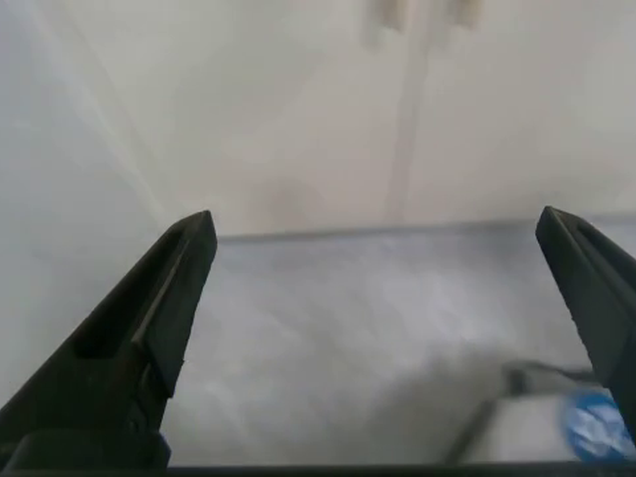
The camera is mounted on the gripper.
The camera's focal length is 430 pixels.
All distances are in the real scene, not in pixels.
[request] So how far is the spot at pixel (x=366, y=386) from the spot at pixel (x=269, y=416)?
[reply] roughly 19.1 centimeters
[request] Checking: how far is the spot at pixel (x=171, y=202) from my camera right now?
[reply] roughly 78.4 centimeters
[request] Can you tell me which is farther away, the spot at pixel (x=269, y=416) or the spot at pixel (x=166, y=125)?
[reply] the spot at pixel (x=269, y=416)
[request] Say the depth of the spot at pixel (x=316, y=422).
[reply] roughly 80.1 centimeters
